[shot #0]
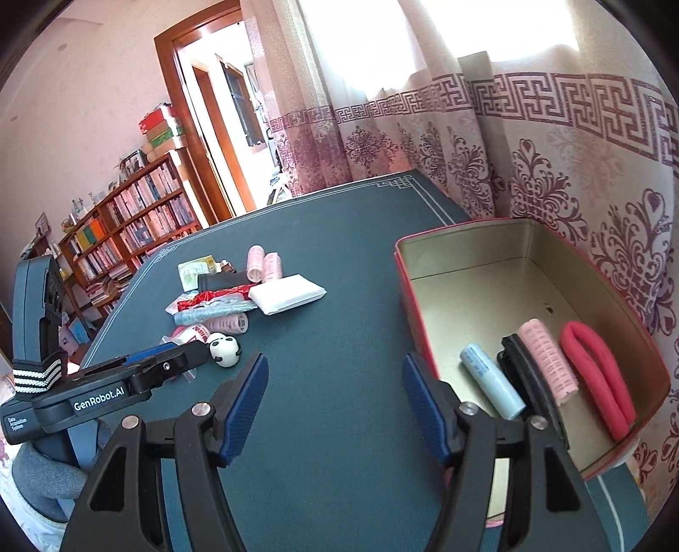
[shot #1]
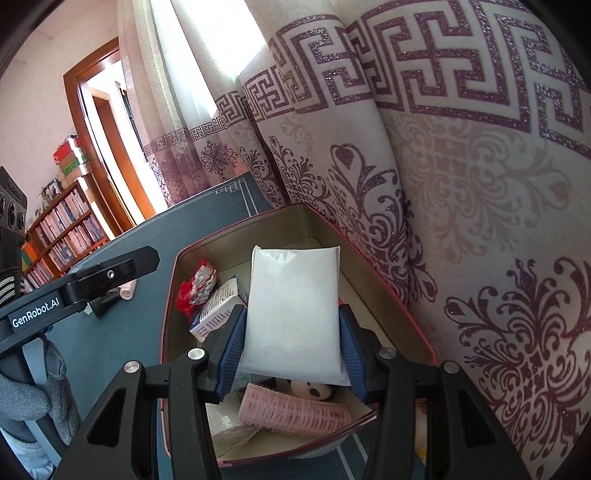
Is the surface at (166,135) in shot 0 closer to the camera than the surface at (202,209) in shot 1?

nope

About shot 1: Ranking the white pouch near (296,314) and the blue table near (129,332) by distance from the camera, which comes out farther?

the blue table

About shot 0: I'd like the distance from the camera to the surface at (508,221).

0.23 metres

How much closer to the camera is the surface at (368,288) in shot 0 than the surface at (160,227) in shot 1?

0.22 metres

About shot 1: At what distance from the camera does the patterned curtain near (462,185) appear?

0.07 metres

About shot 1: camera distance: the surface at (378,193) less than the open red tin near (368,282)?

yep

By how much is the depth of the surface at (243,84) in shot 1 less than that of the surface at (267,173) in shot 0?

3.49 metres

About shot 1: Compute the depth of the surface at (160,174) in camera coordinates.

0.80 metres

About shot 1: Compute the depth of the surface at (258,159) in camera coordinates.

0.31 metres

